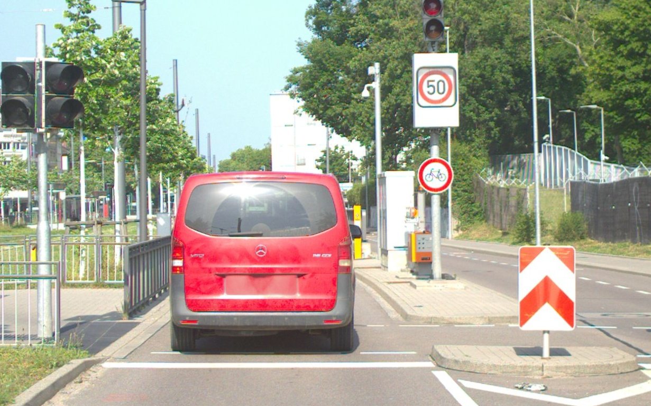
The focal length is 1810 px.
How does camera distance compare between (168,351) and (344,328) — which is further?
(168,351)

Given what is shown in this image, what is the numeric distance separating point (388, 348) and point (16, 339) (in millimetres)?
4192

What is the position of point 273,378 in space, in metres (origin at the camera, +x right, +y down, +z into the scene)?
(-0.46, 1.54, 15.95)

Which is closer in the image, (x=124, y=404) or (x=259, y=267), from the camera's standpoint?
(x=124, y=404)

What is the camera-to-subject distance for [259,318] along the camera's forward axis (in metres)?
17.4

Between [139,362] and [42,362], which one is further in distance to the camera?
[139,362]

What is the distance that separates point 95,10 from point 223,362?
1916 centimetres

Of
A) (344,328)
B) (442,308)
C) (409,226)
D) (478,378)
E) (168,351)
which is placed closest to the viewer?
(478,378)

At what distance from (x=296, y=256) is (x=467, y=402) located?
3702mm

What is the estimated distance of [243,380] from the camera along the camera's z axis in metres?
15.7

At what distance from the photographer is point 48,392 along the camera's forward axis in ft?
44.9

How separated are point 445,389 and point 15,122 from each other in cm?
682

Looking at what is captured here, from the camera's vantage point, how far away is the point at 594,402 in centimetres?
1400

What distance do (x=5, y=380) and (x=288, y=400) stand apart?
2.37m

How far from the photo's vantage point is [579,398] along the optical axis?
14516mm

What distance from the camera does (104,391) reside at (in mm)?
14696

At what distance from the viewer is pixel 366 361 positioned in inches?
697

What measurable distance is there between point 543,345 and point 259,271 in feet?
13.6

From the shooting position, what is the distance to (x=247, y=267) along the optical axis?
56.9ft

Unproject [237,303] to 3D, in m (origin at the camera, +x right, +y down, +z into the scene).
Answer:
(-0.85, 0.96, 17.34)

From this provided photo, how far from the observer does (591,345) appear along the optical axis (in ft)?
65.6

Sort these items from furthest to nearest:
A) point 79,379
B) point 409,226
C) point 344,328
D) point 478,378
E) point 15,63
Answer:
point 409,226 > point 15,63 > point 344,328 > point 478,378 > point 79,379

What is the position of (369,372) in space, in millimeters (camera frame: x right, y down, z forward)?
(400, 1535, 16479)
